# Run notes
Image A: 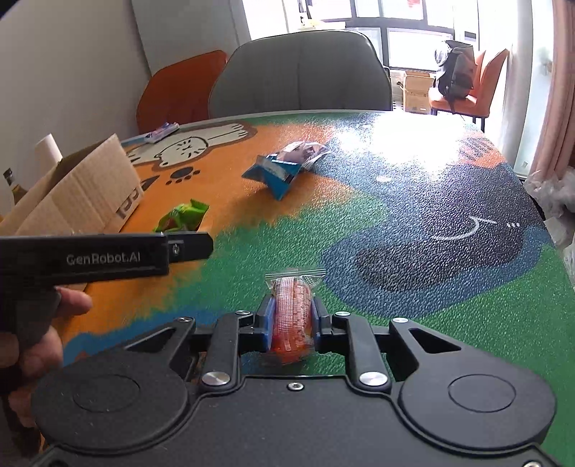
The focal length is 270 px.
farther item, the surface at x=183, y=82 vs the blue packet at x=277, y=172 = surface at x=183, y=82
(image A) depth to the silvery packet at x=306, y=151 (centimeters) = 28.6
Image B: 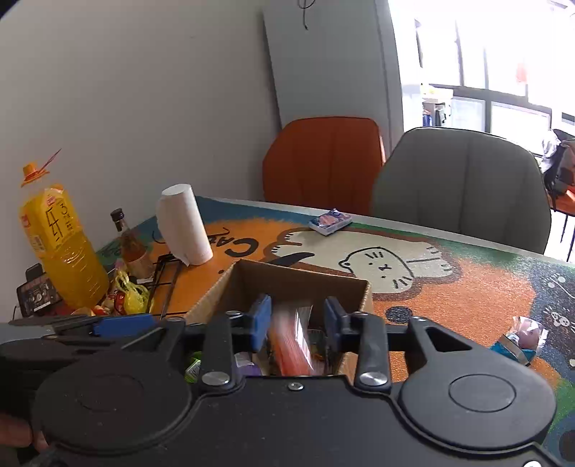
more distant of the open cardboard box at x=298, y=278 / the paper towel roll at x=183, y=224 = paper towel roll
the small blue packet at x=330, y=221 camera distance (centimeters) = 52.3
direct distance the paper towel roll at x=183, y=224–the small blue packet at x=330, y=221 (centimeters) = 27.6
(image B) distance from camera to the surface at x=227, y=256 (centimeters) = 49.3
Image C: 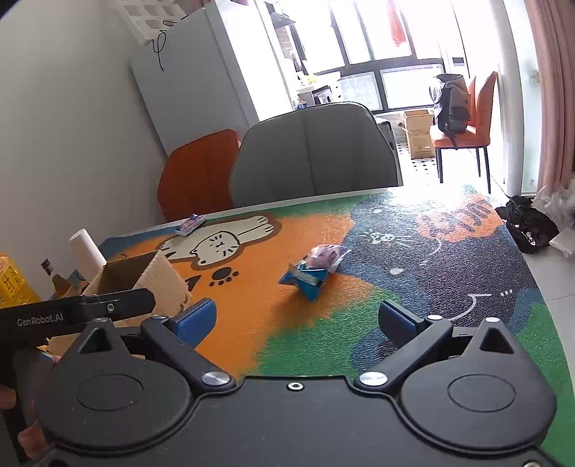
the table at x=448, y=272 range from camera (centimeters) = 29.3
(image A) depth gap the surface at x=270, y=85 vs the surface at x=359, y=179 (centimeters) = 35.4
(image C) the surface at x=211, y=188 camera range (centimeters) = 102.8
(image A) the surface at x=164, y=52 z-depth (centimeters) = 83.1
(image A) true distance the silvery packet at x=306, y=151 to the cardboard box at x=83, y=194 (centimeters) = 24.8
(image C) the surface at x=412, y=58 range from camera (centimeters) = 228.5
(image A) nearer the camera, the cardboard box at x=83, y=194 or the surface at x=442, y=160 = cardboard box at x=83, y=194
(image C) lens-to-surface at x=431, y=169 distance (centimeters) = 209.0
